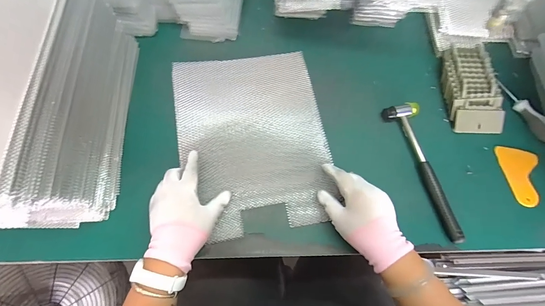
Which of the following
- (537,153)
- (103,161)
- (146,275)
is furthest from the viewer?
(537,153)

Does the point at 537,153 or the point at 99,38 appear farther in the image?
the point at 537,153

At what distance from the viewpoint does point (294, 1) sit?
46.2 centimetres

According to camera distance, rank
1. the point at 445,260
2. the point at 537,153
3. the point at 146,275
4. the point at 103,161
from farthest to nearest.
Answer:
the point at 445,260 > the point at 537,153 > the point at 103,161 > the point at 146,275

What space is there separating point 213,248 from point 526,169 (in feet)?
1.791

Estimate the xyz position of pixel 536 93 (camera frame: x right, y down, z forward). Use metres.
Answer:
(0.496, -0.113, 0.528)

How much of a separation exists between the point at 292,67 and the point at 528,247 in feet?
1.687

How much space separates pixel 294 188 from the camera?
1.523ft

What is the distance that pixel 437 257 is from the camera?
2.067 ft

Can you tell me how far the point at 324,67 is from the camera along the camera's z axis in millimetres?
555

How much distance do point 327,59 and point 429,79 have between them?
0.200 m

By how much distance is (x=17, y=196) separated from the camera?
29.1cm

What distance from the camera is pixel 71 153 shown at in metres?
0.361

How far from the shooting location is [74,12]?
0.385 m

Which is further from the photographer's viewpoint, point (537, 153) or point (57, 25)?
point (537, 153)

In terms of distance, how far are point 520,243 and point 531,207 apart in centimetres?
6.3

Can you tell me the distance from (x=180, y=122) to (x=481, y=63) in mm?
555

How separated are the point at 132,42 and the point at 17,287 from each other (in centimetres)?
75.7

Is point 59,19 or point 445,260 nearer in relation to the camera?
point 59,19

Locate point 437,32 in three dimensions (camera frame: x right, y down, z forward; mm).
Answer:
(331, -242, 564)

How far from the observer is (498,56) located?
59.4cm

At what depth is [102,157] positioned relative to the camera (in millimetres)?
433

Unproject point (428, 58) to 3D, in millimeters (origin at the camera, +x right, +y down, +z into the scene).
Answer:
(313, -188, 562)
